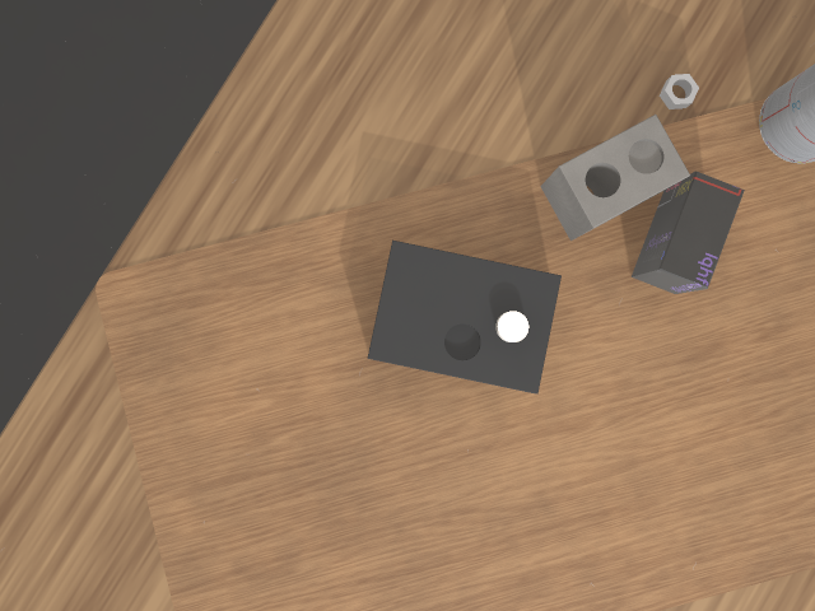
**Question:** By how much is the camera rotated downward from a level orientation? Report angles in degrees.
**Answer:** About 87°

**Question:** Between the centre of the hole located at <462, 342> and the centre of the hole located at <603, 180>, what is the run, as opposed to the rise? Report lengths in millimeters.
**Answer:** About 121 mm

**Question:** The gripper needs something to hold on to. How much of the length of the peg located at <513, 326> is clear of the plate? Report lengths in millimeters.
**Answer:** About 8 mm

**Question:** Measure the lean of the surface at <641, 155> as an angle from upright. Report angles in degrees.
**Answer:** About 90°

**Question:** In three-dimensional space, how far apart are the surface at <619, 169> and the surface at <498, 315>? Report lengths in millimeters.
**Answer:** About 108 mm

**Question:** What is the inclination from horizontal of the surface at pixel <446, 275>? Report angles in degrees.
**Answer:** About 0°

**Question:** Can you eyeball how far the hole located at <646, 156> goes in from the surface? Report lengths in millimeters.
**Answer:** About 4 mm

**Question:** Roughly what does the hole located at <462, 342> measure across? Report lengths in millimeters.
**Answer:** About 22 mm

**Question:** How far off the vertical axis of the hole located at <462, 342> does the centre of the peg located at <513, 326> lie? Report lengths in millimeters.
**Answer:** About 30 mm

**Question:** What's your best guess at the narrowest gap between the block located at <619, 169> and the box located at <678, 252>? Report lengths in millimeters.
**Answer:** About 3 mm

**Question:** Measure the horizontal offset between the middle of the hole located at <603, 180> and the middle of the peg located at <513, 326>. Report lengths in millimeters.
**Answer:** About 97 mm

